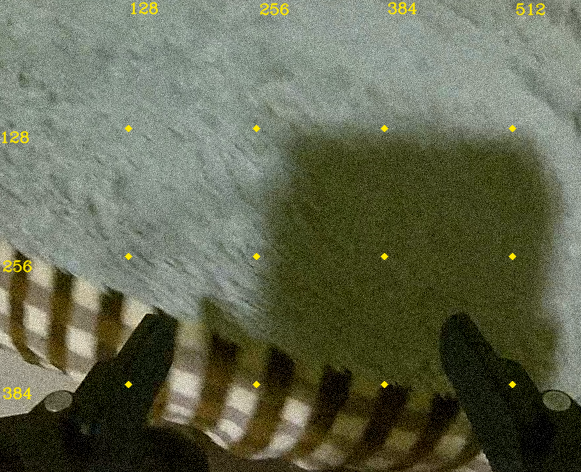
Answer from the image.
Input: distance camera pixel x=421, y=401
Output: 0.173 m.
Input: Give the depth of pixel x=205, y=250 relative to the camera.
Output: 0.165 m.
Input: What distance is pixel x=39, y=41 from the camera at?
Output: 0.169 m.
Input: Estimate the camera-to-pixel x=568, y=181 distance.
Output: 0.162 m.
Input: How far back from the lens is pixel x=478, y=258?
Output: 0.165 m.
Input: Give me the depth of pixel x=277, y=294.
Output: 0.169 m.
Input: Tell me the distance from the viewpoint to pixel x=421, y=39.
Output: 0.161 m.
